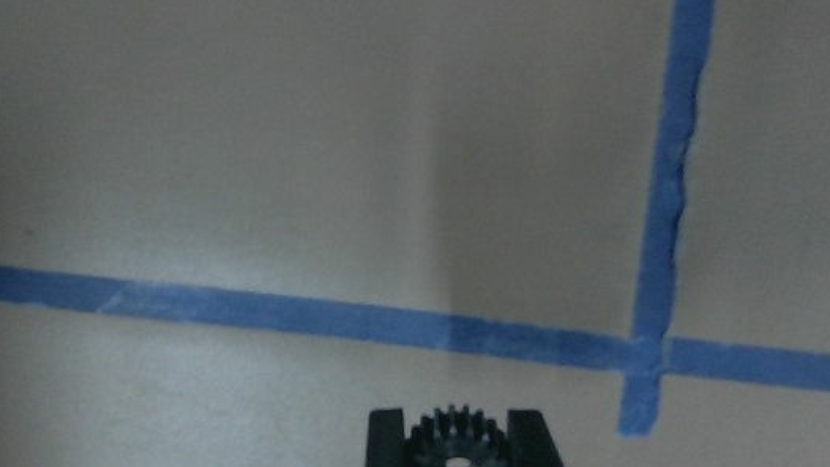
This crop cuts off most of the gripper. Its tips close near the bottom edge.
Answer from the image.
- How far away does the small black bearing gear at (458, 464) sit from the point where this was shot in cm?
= 14
